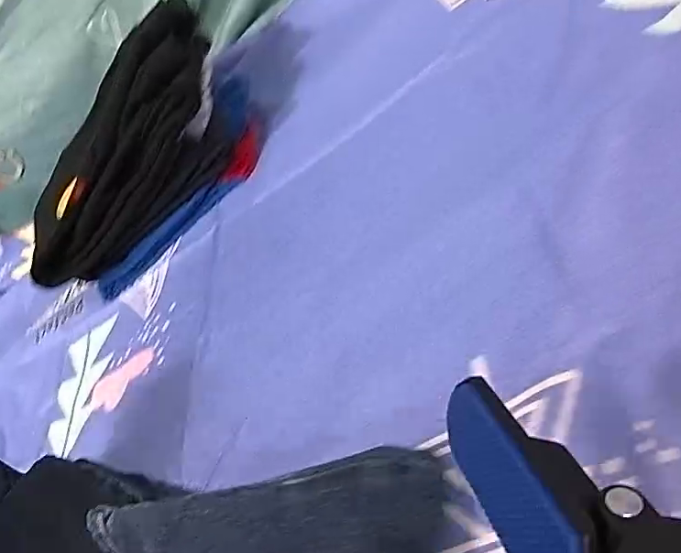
In this image, the depth of the spot at column 217, row 347 is roughly 396 millimetres.
A straight line from the spot at column 61, row 203 to the spot at column 217, row 347 would be 245 millimetres long.
Of the spot at column 384, row 182 and the spot at column 61, row 203, the lower depth value goes to the spot at column 384, row 182.
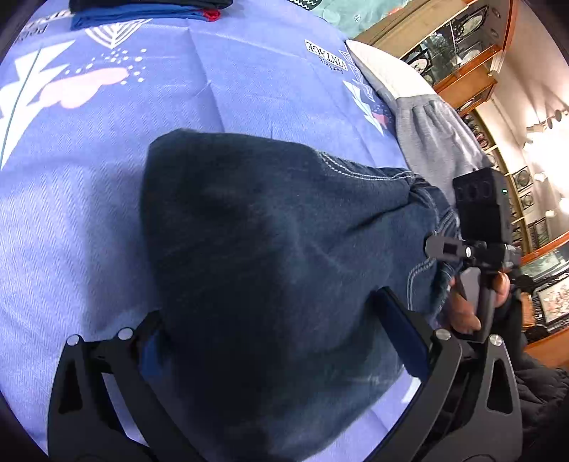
In this image, the depth of the spot at column 432, row 147 is roughly 445 millimetres.
A straight line from the spot at column 134, row 260 to the spot at column 364, row 144 would be 342 millimetres long.
Of the spot at column 176, row 209 and the spot at column 399, row 127, the lower depth value goes to the spot at column 176, row 209.
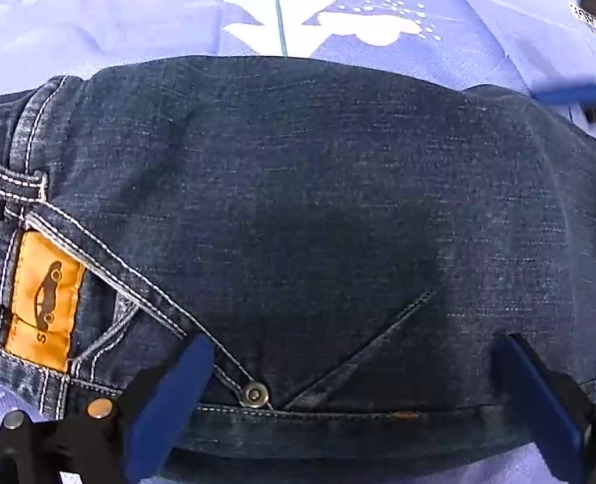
In this image, the depth of the spot at column 557, row 317 is roughly 106 millimetres.
A straight line from the spot at column 133, row 314 to the spot at column 160, row 79 would be 83 millimetres long.
Of the spot at column 314, row 448 and the spot at column 489, row 202, the lower depth value goes to the spot at column 314, row 448.
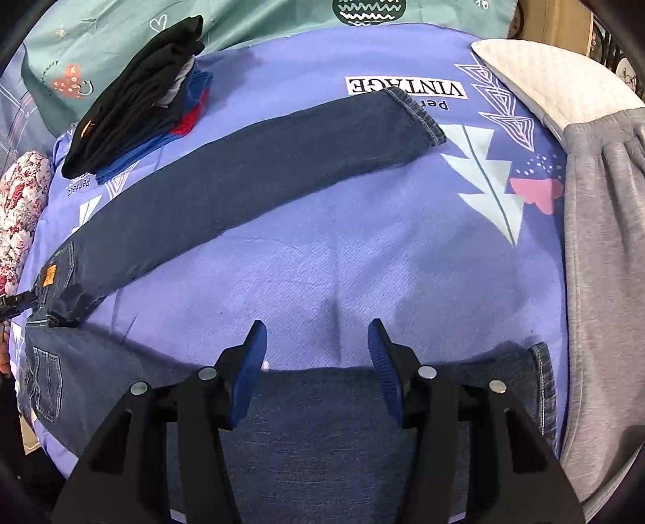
In this image, the depth of the spot at column 435, row 87 is roughly 251 millimetres.
A straight line from the spot at column 178, row 195 to the spot at column 246, row 360 would be 230 millimetres long.
Of the spot at column 178, row 195 and the spot at column 246, row 360, the lower depth value goes to the spot at column 246, row 360.
